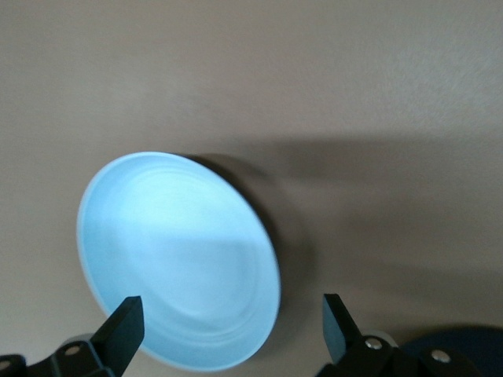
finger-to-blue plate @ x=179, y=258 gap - 5.2in
